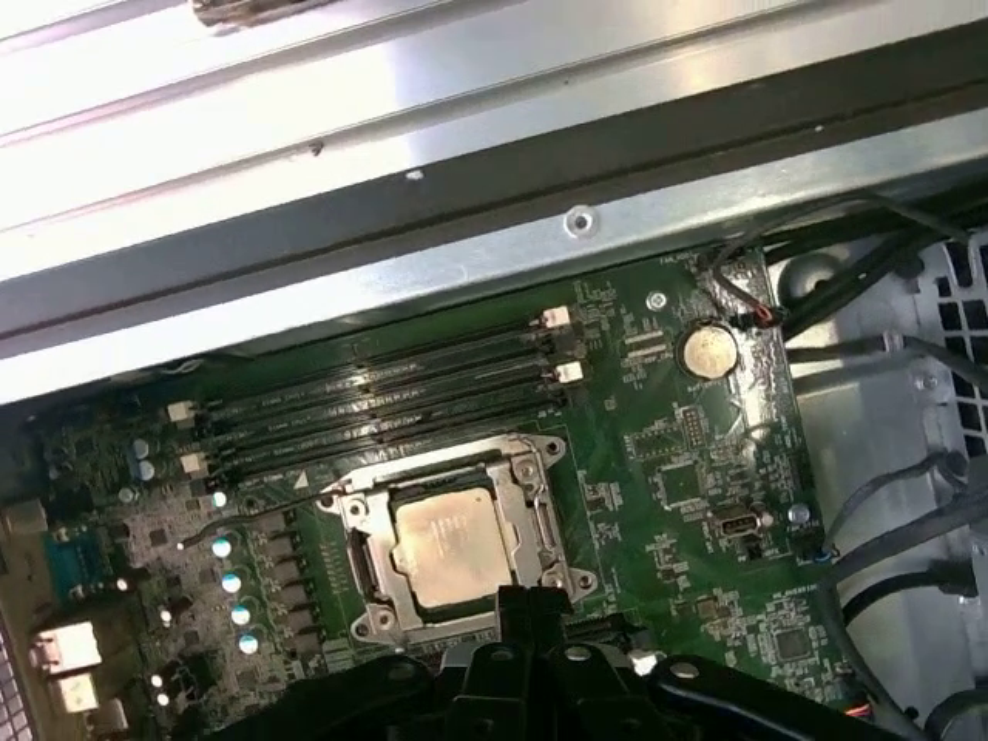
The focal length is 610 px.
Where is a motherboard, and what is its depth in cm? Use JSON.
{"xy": [317, 508], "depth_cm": 25.1}
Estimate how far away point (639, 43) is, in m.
0.254
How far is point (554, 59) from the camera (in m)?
0.258
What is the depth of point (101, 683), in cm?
23.6
